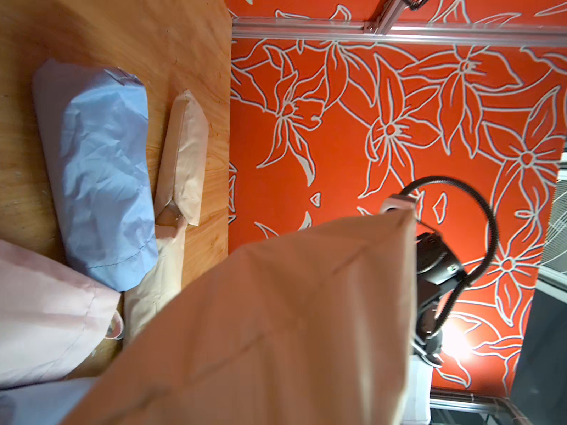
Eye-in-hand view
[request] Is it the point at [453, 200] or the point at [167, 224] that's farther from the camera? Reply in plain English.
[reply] The point at [453, 200] lies farther out.
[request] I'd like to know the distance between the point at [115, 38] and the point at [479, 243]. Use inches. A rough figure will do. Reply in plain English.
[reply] ~37 in
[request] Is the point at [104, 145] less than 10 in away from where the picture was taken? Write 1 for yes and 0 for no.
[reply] 1
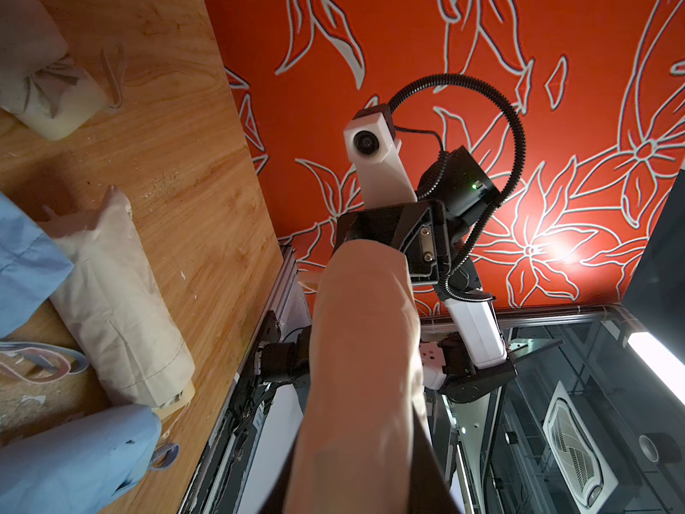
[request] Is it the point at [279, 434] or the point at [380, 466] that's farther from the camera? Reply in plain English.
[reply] The point at [279, 434] lies farther out.
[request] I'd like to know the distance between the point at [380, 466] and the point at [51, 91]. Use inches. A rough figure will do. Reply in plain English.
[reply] ~11 in
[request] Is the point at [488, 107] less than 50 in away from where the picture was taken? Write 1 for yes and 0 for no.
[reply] 1
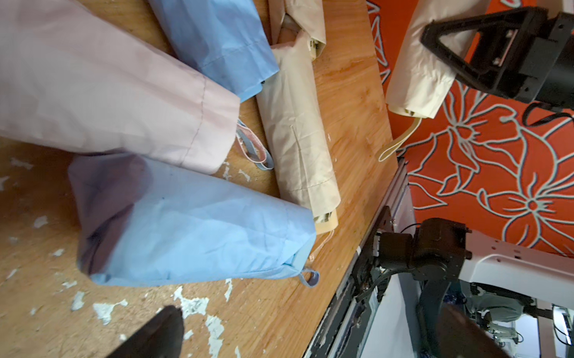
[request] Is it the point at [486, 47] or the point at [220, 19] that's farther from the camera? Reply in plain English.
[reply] The point at [486, 47] lies farther out.
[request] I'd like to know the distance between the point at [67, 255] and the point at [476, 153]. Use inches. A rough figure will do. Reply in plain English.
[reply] ~29 in
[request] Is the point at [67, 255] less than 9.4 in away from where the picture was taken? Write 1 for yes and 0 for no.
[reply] 1
